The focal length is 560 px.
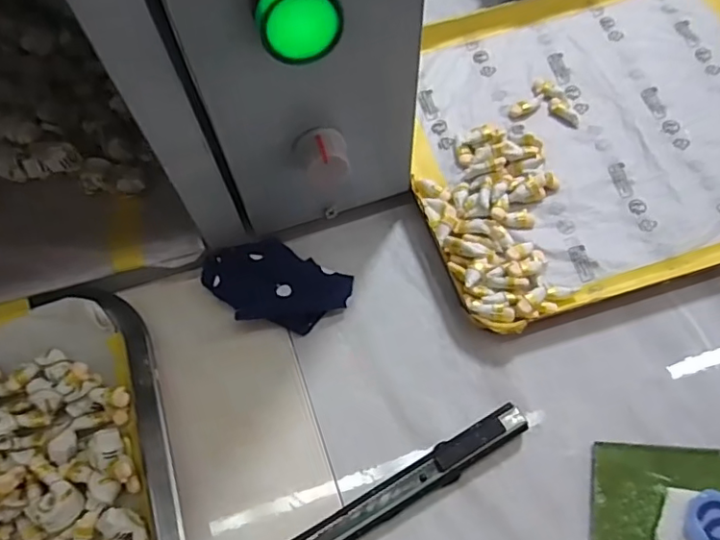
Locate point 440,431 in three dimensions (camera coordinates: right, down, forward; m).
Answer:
(0.039, 0.079, 0.264)

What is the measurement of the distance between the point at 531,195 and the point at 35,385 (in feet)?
0.891

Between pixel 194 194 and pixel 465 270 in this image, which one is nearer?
pixel 194 194

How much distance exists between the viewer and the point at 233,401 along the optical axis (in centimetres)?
27.7

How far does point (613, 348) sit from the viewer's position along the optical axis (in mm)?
281

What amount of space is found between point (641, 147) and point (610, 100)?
36 mm

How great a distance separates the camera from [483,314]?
0.911 ft

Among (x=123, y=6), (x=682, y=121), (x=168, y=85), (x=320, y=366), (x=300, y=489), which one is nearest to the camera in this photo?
(x=123, y=6)

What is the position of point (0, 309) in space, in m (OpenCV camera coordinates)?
(-0.180, 0.022, 0.283)

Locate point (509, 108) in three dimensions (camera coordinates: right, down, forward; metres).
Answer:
(0.089, -0.092, 0.348)

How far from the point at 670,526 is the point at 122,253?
0.954 ft

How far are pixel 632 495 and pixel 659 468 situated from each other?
1.9cm

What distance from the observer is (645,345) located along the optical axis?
0.919ft

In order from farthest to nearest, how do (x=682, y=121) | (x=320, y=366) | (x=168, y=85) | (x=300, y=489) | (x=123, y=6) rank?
1. (x=682, y=121)
2. (x=320, y=366)
3. (x=300, y=489)
4. (x=168, y=85)
5. (x=123, y=6)

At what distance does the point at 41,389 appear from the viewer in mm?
264

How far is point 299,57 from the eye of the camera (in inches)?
7.99

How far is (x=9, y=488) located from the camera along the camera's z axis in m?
0.231

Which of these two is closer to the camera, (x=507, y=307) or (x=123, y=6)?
(x=123, y=6)

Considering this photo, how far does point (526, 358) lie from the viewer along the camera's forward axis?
28.0 cm

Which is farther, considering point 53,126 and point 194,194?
point 53,126

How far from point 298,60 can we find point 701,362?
231 mm

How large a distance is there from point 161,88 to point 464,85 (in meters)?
0.202

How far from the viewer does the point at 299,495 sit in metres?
0.253
